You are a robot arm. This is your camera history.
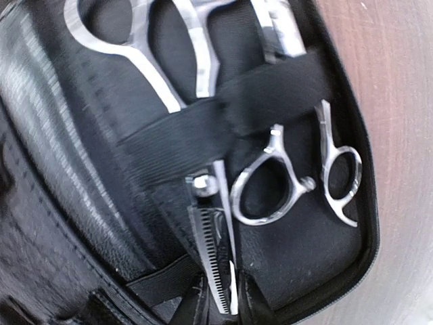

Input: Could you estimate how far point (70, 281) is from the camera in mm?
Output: approximately 72 mm
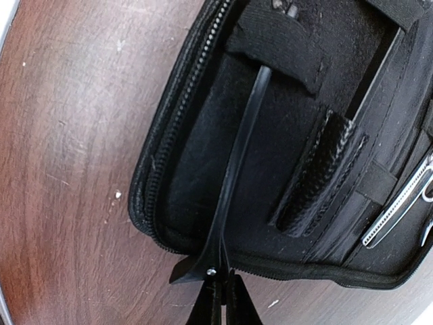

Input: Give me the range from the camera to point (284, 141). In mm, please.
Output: approximately 86 mm
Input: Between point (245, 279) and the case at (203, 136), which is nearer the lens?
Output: the case at (203, 136)
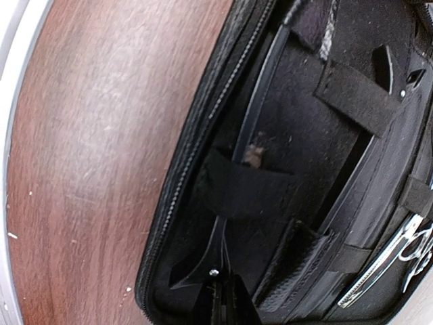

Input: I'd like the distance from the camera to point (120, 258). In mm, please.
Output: approximately 93 mm
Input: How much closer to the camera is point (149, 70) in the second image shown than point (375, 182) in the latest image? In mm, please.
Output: 21 mm
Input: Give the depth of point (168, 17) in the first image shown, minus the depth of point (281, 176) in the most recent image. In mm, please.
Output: -24 mm
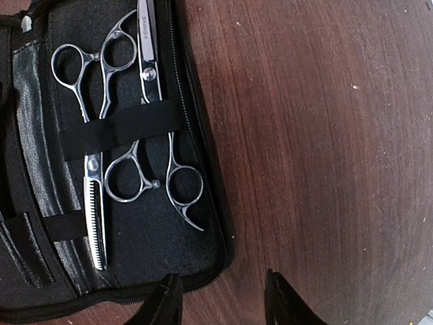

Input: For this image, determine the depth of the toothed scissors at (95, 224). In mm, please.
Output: approximately 122 mm
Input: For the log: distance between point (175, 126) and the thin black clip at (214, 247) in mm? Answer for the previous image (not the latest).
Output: approximately 50 mm
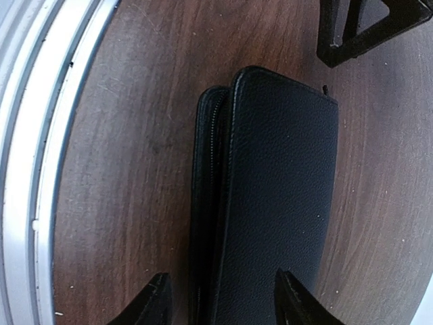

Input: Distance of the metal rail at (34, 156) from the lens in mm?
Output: approximately 116 mm
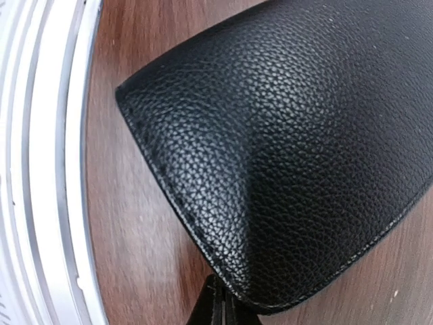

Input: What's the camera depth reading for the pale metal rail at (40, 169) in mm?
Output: approximately 102 mm
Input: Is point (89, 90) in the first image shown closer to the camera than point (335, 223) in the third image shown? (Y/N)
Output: Y
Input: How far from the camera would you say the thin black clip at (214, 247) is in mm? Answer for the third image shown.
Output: approximately 89 mm
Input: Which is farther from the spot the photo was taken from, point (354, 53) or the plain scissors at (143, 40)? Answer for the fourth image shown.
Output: point (354, 53)
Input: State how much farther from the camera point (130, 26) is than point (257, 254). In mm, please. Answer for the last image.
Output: approximately 35 mm
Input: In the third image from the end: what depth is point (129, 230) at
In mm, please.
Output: approximately 131 mm
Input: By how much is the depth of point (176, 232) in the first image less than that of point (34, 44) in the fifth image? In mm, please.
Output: 31 mm
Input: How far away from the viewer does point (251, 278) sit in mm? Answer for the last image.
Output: approximately 65 mm
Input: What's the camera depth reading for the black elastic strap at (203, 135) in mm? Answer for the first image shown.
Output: approximately 67 mm
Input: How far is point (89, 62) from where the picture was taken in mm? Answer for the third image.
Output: approximately 70 mm
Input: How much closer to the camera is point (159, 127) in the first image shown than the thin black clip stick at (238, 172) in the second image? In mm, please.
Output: 21 mm
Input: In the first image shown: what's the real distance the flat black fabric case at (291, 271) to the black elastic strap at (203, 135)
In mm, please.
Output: approximately 80 mm
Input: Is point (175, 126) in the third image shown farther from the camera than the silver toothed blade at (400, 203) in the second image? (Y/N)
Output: N
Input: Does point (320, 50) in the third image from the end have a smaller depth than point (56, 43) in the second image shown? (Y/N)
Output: N
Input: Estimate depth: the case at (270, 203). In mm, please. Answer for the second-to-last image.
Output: approximately 126 mm
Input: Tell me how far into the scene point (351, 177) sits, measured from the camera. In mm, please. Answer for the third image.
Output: approximately 90 mm
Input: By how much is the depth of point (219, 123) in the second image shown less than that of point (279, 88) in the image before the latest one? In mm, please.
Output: 43 mm
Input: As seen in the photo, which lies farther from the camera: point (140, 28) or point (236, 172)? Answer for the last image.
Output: point (140, 28)
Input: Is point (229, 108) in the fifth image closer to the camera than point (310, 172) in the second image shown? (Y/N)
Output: N
